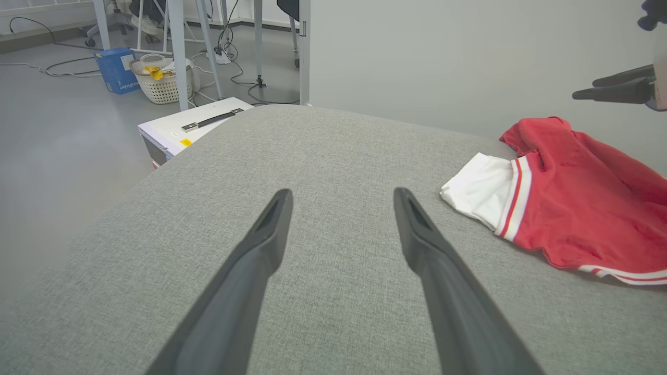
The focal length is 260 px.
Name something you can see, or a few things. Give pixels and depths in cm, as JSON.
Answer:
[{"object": "basket", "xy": [165, 82], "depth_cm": 101.8}, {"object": "garment", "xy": [583, 208], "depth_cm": 25.1}, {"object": "white box", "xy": [193, 125], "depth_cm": 66.6}]

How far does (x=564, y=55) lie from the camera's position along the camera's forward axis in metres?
0.456

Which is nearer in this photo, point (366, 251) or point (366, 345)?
point (366, 345)

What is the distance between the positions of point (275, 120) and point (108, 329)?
30.3cm

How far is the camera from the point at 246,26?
2.408 m

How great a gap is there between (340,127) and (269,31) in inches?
102.07

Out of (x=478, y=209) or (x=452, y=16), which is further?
(x=452, y=16)

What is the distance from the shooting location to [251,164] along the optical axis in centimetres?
29.0

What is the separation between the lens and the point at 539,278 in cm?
19.8

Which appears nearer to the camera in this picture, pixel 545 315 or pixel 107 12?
pixel 545 315

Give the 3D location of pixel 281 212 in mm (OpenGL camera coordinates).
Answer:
(-19, -12, -94)

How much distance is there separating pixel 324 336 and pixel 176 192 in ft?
0.650

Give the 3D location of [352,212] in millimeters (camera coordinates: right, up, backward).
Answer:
(19, -30, -240)

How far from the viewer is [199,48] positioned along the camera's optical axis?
1748 mm

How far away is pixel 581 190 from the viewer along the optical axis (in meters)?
0.276

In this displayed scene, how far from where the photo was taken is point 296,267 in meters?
0.195

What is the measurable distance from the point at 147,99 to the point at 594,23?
1.494m

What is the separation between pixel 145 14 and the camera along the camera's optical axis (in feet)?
5.182
